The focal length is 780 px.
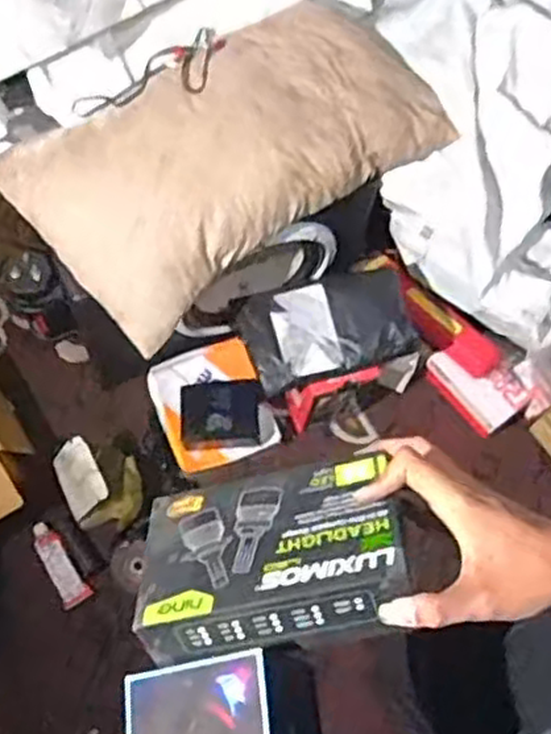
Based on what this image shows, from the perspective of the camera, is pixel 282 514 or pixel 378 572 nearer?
pixel 378 572

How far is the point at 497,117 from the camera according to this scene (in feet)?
4.009

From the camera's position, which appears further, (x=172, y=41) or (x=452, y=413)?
(x=452, y=413)

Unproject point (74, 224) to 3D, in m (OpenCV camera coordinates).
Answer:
(-0.290, -0.203, 1.118)

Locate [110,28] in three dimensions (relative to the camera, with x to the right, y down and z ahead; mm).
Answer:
(-239, -484, 1131)

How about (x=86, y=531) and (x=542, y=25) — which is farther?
(x=86, y=531)

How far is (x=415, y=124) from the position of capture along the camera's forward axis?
122.3 cm

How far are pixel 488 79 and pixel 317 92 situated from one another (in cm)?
26.1

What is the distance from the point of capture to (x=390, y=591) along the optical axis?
0.479 metres

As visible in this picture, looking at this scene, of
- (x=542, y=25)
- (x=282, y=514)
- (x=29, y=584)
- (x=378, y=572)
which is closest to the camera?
(x=378, y=572)

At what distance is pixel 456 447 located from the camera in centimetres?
156.0

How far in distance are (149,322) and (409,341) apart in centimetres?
45.3

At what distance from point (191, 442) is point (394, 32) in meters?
0.760

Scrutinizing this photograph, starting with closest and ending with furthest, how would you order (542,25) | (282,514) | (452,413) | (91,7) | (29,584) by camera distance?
(282,514) < (91,7) < (542,25) < (29,584) < (452,413)

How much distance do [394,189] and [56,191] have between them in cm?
54.1

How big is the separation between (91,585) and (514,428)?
862 millimetres

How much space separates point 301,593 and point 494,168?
0.941 m

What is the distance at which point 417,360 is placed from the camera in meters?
1.510

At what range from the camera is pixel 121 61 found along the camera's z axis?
3.907 feet

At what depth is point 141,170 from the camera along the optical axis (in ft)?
3.563

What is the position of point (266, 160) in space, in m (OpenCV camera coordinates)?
(-0.014, -0.293, 1.130)

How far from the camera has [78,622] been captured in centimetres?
133.0

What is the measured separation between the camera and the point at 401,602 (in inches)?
19.14
